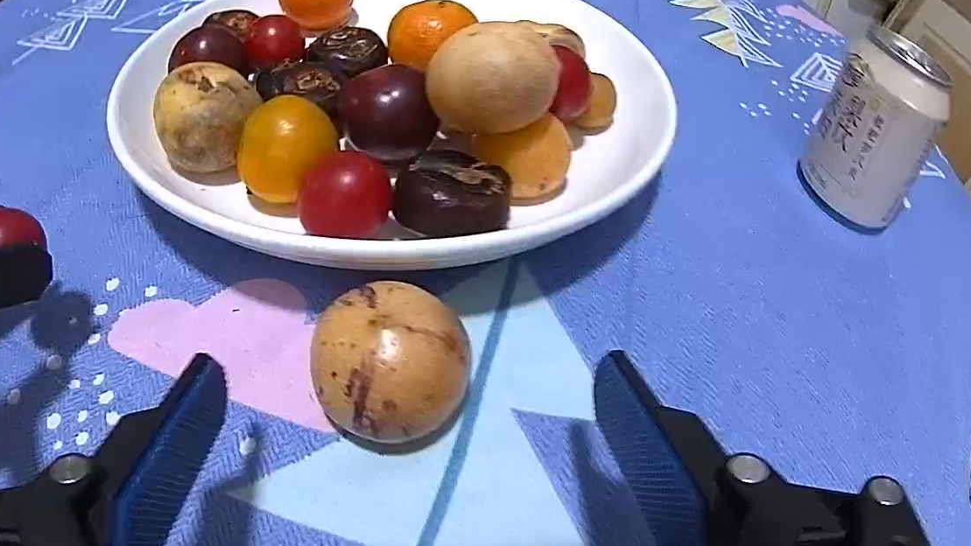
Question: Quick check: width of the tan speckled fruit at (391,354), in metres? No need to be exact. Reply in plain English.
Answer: The width of the tan speckled fruit at (391,354) is 0.04 metres.

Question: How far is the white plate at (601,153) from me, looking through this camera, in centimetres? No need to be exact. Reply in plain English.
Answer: The distance between the lens and the white plate at (601,153) is 22 centimetres.

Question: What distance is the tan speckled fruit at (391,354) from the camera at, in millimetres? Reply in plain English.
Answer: Along the camera's viewing axis, the tan speckled fruit at (391,354) is 128 millimetres out.

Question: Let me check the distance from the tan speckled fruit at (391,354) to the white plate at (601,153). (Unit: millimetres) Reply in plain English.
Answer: The white plate at (601,153) lies at a distance from the tan speckled fruit at (391,354) of about 141 millimetres.

